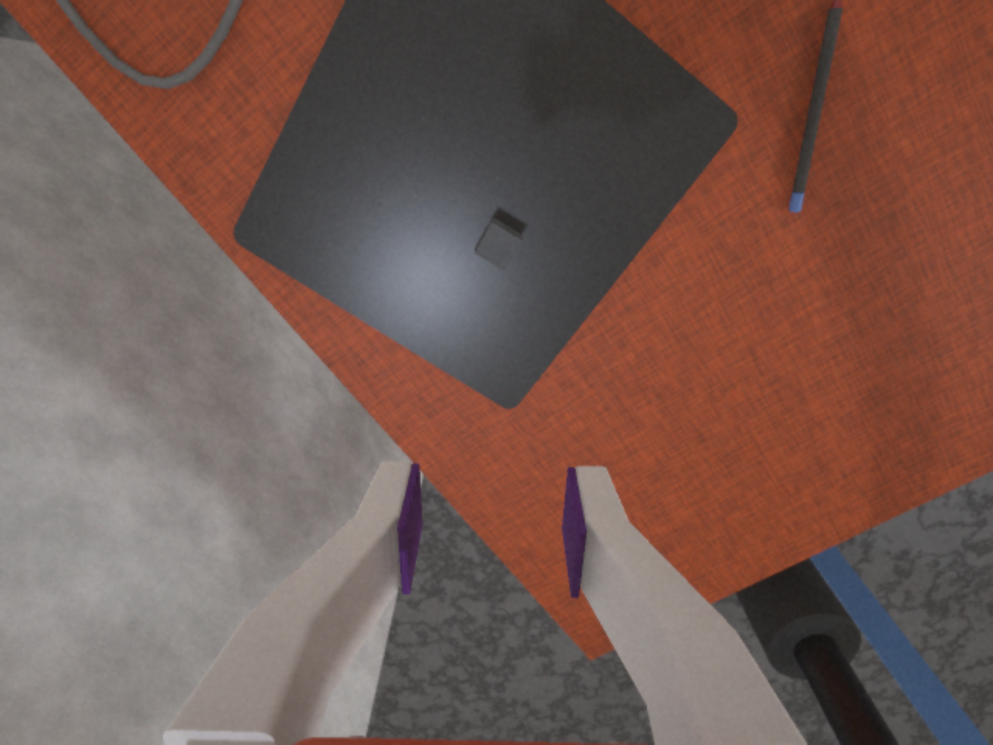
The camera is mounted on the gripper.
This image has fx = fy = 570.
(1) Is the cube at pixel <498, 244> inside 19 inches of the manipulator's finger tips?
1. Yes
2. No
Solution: 1.
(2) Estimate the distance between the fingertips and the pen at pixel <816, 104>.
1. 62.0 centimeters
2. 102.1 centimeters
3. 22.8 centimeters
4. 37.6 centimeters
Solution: 4.
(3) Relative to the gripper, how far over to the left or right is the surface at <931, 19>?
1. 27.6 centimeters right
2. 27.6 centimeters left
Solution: 1.
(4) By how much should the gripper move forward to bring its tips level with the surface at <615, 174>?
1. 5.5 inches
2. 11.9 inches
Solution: 2.
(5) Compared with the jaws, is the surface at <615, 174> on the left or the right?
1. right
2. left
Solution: 1.
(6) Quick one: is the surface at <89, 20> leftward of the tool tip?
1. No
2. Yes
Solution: 2.
